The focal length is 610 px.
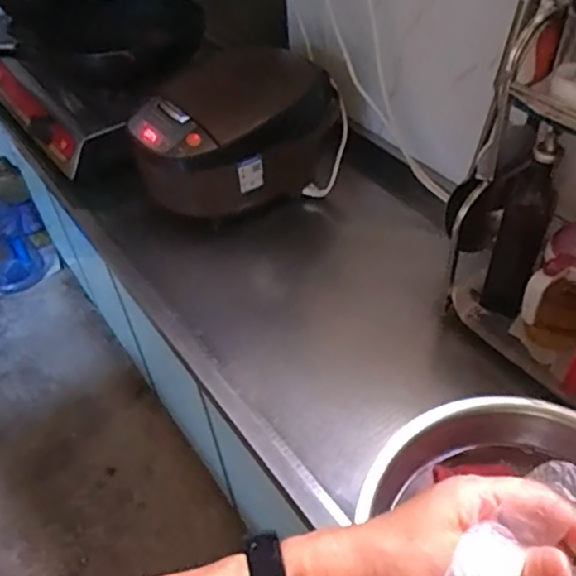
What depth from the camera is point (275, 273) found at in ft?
3.83

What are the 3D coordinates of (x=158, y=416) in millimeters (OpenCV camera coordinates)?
(-383, 380, 1810)

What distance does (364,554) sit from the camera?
0.35 metres

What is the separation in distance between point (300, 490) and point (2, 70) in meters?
1.26

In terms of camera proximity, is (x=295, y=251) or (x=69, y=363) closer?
(x=295, y=251)

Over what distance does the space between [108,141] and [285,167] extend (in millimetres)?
364

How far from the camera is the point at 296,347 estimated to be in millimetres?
1001

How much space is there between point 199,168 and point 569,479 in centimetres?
82.3

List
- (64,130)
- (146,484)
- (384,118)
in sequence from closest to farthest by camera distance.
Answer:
1. (384,118)
2. (64,130)
3. (146,484)

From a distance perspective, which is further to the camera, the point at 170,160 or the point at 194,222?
the point at 194,222

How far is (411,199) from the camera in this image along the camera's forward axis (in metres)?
1.13

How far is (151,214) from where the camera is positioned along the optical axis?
1.30m

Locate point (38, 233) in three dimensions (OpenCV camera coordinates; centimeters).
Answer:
(-97.1, -21.1, 238.2)

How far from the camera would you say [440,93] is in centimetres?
104.8

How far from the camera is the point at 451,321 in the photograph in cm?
94.2

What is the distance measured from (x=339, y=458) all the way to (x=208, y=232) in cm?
50.9

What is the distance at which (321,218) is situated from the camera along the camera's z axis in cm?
117.1

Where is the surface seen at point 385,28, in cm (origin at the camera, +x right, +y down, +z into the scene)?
(16.7, -44.5, 105.1)

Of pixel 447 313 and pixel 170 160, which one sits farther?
pixel 170 160

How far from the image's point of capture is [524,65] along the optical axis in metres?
0.75

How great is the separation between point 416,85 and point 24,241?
1.81m

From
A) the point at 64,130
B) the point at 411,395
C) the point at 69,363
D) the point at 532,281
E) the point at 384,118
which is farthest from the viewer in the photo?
the point at 69,363

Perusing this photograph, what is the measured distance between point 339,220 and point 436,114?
257 mm
